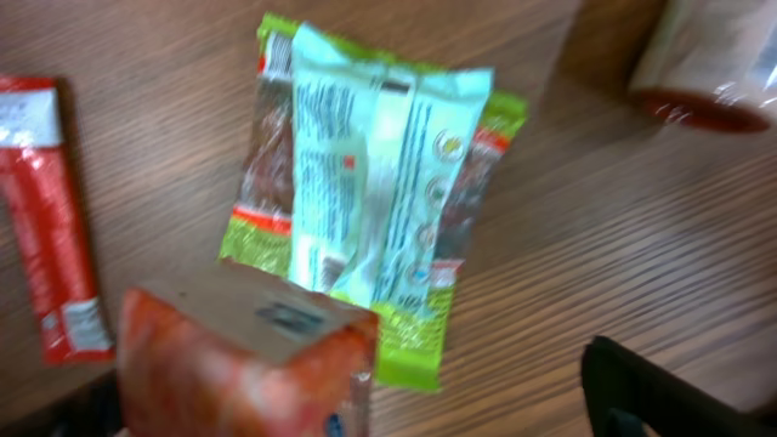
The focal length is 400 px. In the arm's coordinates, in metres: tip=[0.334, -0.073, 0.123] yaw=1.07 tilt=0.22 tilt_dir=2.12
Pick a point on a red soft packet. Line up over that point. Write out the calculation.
Red soft packet: at (37, 183)
Where the gripper would land: (366, 245)
Error right in the image ≈ -0.155 m
Error up in the image ≈ 0.025 m
Image right, in the arm's axes = (cos(yaw), sin(yaw)) = (cos(1.07), sin(1.07)) = (0.480, 0.877)
Image up, in the arm's axes = (-sin(yaw), cos(yaw)) = (-0.877, 0.480)
Move = error right · image right + error up · image up = -0.155 · (0.480, 0.877) + 0.025 · (-0.877, 0.480) = (-0.096, -0.124) m
Goal = tip + move = (0.334, -0.073) + (-0.096, -0.124) = (0.238, -0.197) m
Distance to move = √((-0.096)² + (-0.124)²) = 0.157 m
Already lined up (within 0.02 m)? 0.157 ≥ 0.02, so no
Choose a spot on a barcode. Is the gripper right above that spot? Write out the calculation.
Barcode: at (88, 335)
Where the gripper would land: (366, 245)
Error right in the image ≈ -0.154 m
Error up in the image ≈ -0.063 m
Image right, in the arm's axes = (cos(yaw), sin(yaw)) = (cos(1.07), sin(1.07)) = (0.480, 0.877)
Image up, in the arm's axes = (-sin(yaw), cos(yaw)) = (-0.877, 0.480)
Move = error right · image right + error up · image up = -0.154 · (0.480, 0.877) + (-0.063) · (-0.877, 0.480) = (-0.019, -0.165) m
Goal = tip + move = (0.334, -0.073) + (-0.019, -0.165) = (0.315, -0.238) m
Distance to move = √((-0.019)² + (-0.165)²) = 0.166 m
Lined up (within 0.02 m)? 0.166 ≥ 0.02, so no
